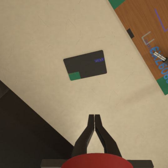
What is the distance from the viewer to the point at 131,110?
324mm

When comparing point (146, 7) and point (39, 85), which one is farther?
point (39, 85)

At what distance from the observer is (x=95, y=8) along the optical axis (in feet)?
0.69

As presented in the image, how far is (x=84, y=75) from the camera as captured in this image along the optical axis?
10.93 inches

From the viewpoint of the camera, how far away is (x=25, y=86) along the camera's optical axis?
303mm

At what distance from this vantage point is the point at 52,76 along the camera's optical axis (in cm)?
28.4

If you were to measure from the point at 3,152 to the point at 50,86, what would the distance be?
0.807 feet

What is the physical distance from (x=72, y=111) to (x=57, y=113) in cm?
4.2

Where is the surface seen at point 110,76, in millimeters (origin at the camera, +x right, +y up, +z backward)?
(60, 16, -277)

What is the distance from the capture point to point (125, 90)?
293 mm

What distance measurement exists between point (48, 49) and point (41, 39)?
0.076 feet

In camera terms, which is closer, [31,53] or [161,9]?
[161,9]

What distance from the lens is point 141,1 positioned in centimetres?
20.1

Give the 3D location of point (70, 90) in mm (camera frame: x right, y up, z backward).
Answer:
(-32, -16, -302)

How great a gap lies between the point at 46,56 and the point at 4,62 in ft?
0.31

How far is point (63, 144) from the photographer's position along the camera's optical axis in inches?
22.68

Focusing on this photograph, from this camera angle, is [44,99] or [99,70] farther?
[44,99]

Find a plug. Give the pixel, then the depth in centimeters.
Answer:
(167, 61), 23.7 centimeters

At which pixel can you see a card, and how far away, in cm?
(85,65), 26.5 cm
